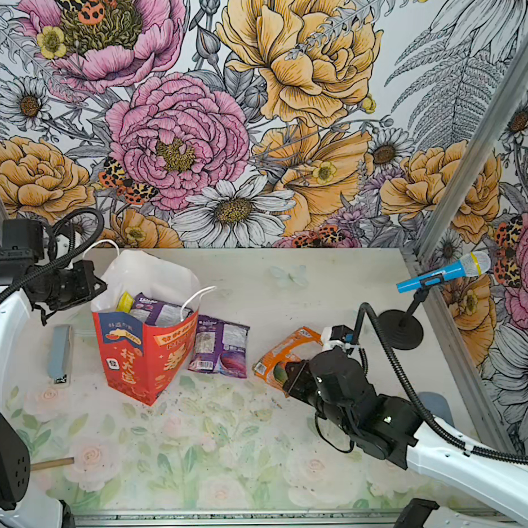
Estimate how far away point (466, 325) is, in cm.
109.3
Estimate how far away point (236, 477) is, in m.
0.84
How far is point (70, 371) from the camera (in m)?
0.99
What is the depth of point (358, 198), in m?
1.14
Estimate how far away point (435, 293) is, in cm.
120.8
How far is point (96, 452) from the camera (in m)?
0.88
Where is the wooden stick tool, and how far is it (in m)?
(57, 462), 0.866 m
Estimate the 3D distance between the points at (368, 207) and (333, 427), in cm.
60.7
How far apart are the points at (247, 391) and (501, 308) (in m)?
0.60
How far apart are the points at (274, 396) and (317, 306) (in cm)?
29.5
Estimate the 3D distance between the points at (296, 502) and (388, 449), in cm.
32.4
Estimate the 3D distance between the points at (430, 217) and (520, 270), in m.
0.33
